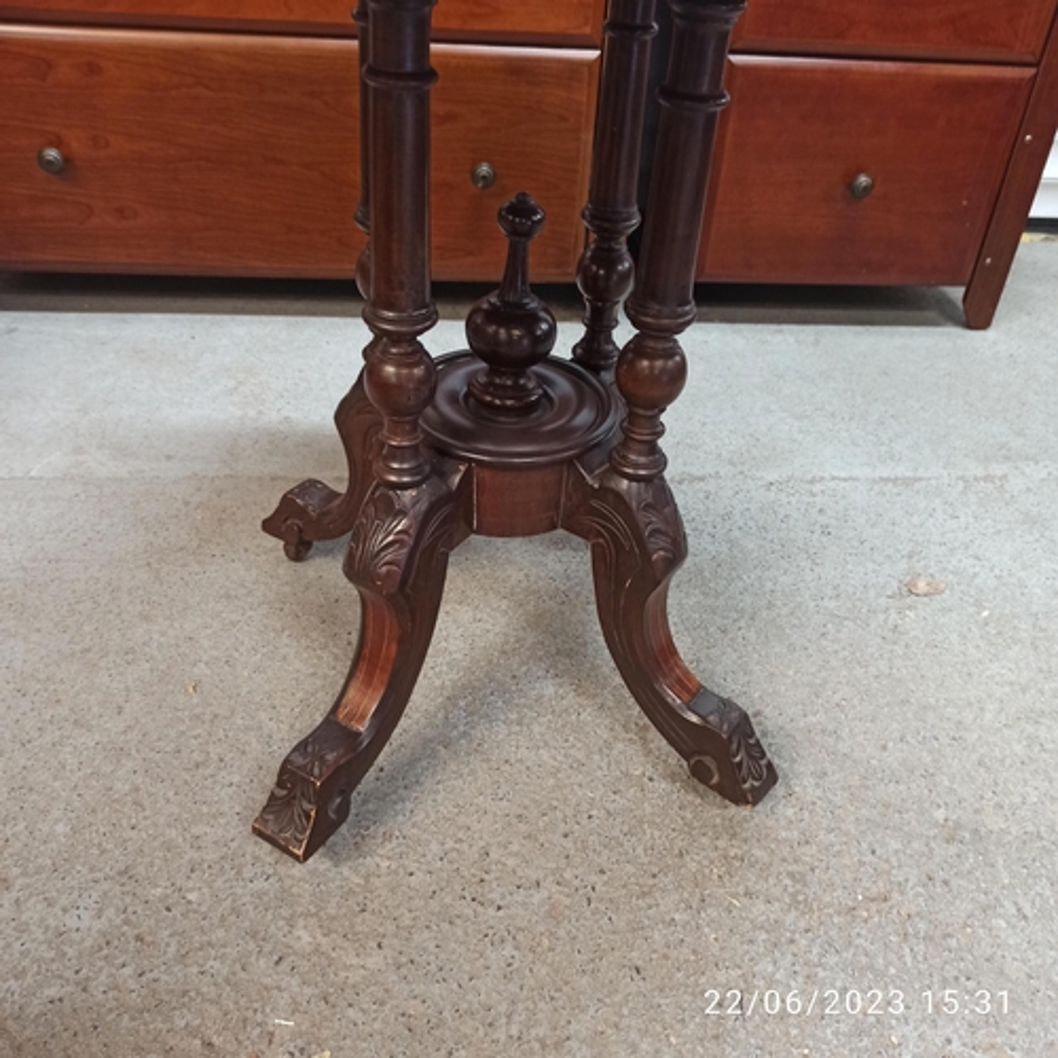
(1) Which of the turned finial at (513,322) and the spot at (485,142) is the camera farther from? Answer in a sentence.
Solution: The spot at (485,142) is farther.
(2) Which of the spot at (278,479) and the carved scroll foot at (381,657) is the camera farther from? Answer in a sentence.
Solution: The spot at (278,479) is farther.
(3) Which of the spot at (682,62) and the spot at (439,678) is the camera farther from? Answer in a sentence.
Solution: The spot at (439,678) is farther.
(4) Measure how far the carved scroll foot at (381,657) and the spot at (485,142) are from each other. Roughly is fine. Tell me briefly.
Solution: approx 0.8 m
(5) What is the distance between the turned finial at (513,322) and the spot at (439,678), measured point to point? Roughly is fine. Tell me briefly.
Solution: 0.3 m or so.
